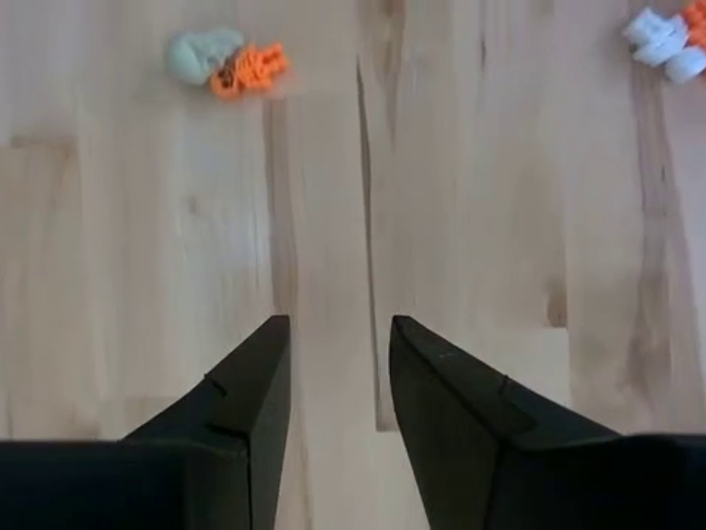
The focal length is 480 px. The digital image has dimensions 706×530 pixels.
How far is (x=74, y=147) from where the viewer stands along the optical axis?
21.0 cm

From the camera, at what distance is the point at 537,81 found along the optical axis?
21.9 centimetres

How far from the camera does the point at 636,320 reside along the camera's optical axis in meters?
0.224

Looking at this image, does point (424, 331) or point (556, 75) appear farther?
point (556, 75)

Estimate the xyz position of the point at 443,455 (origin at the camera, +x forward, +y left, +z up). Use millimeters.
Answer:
(79, -14, -31)

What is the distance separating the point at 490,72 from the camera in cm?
21.8

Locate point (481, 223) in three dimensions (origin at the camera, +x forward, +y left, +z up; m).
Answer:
(0.220, -0.057, 0.019)

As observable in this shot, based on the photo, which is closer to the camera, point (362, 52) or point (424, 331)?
point (424, 331)

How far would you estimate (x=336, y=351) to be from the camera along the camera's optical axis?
219 millimetres

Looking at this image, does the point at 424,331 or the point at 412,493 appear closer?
the point at 424,331

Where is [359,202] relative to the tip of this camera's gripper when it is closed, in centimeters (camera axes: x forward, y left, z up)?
(10.7, -0.3, 4.6)

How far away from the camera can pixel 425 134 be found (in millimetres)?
217

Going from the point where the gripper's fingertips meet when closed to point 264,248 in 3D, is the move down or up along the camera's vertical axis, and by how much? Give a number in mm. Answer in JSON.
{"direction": "up", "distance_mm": 26}

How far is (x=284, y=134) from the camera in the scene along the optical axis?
214 millimetres

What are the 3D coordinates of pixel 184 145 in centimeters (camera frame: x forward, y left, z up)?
(21.2, 7.7, 5.5)

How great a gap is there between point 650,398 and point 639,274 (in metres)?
0.055

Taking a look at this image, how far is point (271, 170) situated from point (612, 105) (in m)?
0.153

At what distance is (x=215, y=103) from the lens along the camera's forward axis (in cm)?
21.2

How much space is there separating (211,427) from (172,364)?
0.172 m

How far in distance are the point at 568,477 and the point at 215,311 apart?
18.6 cm

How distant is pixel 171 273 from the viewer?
21.4 centimetres

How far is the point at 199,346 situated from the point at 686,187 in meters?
0.228

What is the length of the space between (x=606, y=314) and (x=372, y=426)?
0.379 feet

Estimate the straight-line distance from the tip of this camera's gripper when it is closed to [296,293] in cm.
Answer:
11.0

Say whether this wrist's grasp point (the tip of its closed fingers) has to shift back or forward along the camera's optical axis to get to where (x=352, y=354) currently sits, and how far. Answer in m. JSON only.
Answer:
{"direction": "forward", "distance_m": 0.109}
